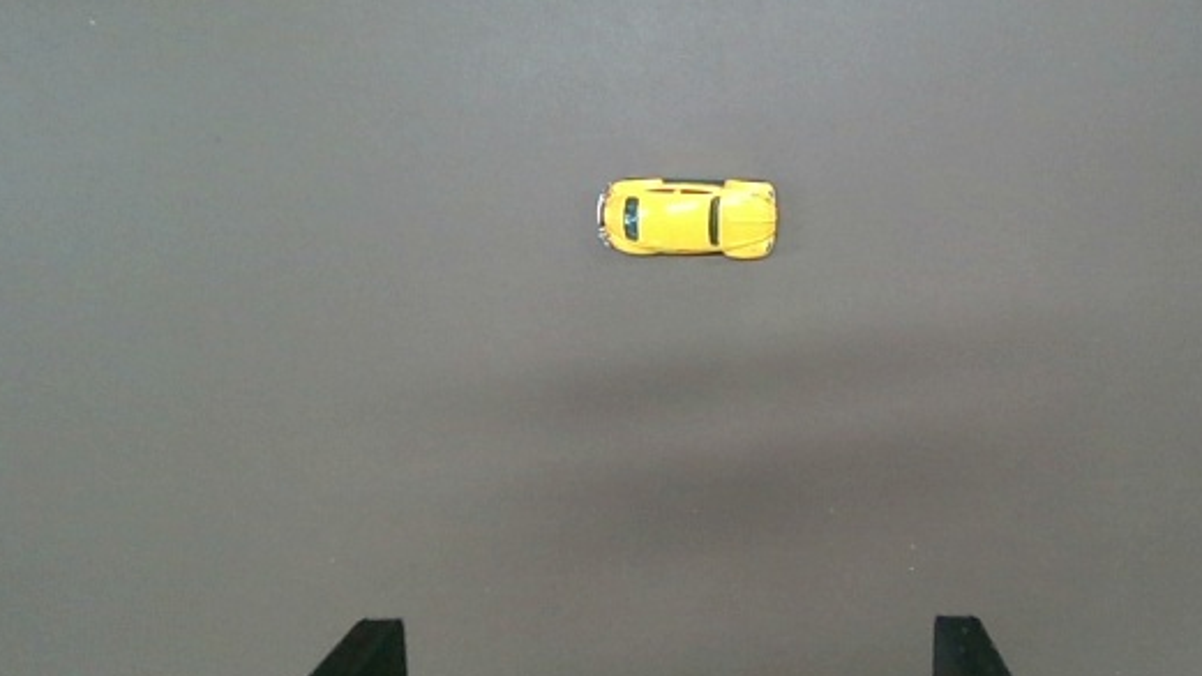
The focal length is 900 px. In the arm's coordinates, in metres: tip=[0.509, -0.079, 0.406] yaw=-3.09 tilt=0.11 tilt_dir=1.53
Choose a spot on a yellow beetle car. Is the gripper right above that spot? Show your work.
Yellow beetle car: pixel (654, 215)
Spot straight below the gripper: (719, 266)
Gap right in the picture: about -0.038 m
Gap up in the picture: about 0.036 m
Picture right, in the arm's axes = (cos(yaw), sin(yaw)) = (cos(-3.09), sin(-3.09)) = (-0.999, -0.052)
Picture up, in the arm's axes = (-sin(yaw), cos(yaw)) = (0.052, -0.999)
Move = gap right * picture right + gap up * picture up = -0.038 * (-0.999, -0.052) + 0.036 * (0.052, -0.999) = (0.040, -0.034) m
New position = tip + move = (0.509, -0.079) + (0.040, -0.034) = (0.549, -0.113) m
Length of the move = sqrt(0.040^2 + (-0.034)^2) = 0.052 m
Lined up (within 0.02 m)? 0.052 >= 0.02, so no
